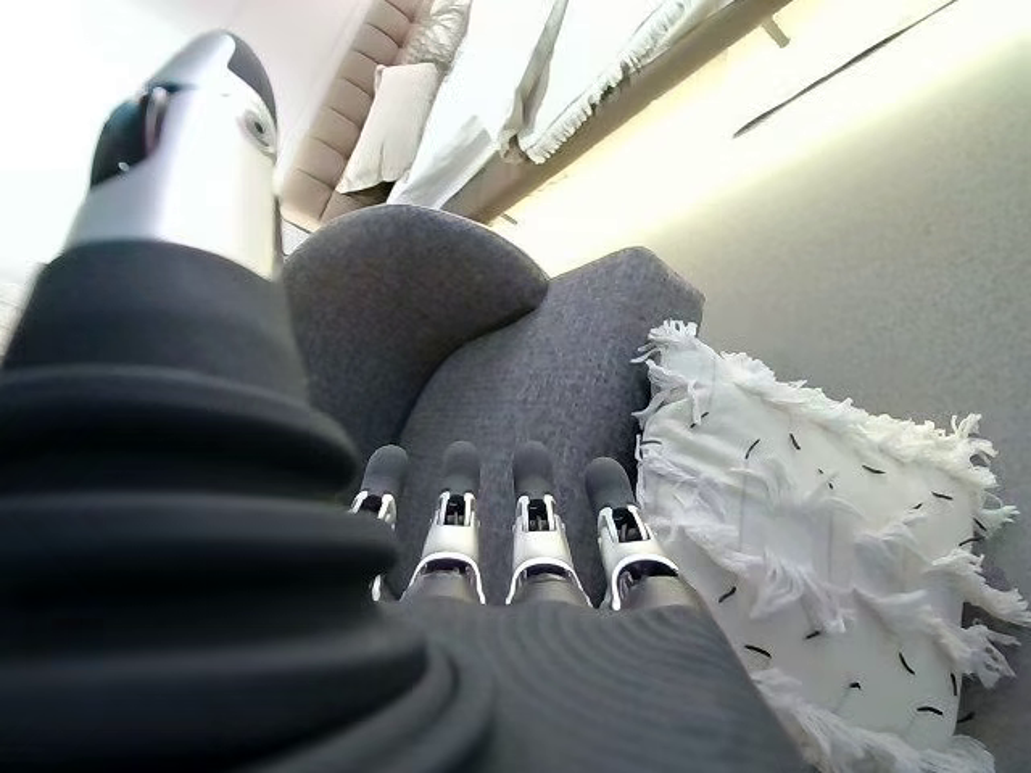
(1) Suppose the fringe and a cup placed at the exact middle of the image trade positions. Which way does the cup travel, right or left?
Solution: Right.
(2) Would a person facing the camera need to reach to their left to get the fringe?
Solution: Yes.
